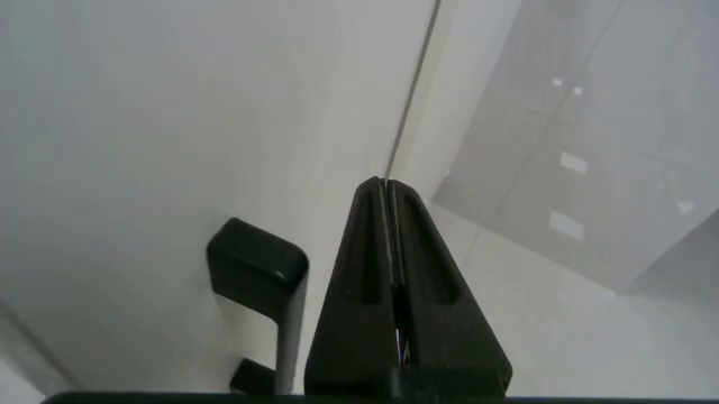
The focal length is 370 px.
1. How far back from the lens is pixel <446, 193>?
roughly 40.6 inches
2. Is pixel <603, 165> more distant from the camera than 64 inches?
no
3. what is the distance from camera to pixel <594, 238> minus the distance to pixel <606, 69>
roughly 6.6 inches
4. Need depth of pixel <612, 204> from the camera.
roughly 33.6 inches
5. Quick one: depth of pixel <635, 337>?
roughly 37.4 inches
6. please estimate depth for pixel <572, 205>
roughly 35.3 inches
